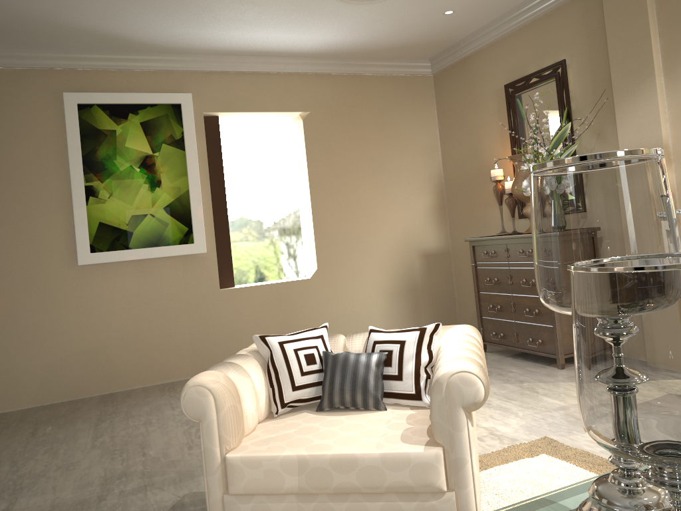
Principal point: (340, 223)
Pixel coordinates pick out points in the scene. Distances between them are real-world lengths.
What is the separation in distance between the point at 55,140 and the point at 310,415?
3090mm

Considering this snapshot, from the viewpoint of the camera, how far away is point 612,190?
3.29ft

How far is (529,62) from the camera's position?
413 cm

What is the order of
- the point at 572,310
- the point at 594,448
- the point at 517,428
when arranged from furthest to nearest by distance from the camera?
1. the point at 517,428
2. the point at 594,448
3. the point at 572,310

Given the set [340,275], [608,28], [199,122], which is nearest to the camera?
[608,28]

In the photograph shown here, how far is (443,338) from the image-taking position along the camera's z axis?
6.46 ft

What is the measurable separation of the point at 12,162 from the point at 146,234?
0.98 metres

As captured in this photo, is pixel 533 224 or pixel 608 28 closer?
pixel 533 224

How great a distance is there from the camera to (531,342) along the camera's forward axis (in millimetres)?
3688

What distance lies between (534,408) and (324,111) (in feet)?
9.51

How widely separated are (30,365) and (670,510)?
13.0 feet

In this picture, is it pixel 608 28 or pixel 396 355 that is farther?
pixel 608 28

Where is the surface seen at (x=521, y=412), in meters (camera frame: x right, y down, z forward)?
(0.85, 0.88, 2.76)

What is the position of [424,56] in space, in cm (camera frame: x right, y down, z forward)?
(73, -145, 508)

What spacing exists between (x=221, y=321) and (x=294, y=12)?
2.25m

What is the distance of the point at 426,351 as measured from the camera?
187 centimetres

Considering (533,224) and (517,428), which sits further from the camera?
(517,428)

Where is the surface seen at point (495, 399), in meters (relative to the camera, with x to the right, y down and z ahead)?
(0.79, 0.90, 3.01)

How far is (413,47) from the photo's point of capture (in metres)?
4.78

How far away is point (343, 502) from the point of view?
4.99 ft

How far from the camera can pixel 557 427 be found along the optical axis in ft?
8.25

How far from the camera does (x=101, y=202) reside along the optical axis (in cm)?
407

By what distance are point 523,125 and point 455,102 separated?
87cm
